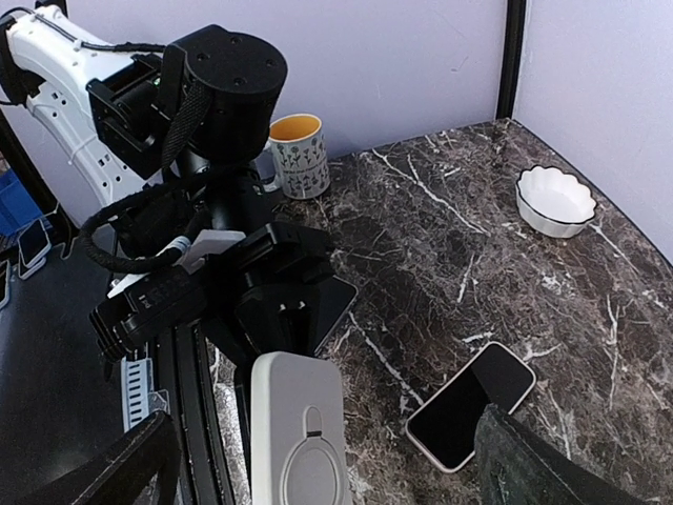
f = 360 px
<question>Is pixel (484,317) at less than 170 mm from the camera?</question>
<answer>no</answer>
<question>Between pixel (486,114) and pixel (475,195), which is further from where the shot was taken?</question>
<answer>pixel (486,114)</answer>
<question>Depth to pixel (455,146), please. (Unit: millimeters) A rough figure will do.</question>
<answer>650 mm</answer>
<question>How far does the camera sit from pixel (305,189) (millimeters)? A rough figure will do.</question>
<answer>577 mm</answer>
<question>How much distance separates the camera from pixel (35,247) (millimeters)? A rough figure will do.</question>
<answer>585 mm</answer>
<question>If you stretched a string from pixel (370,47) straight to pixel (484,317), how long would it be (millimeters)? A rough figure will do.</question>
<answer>493 mm</answer>
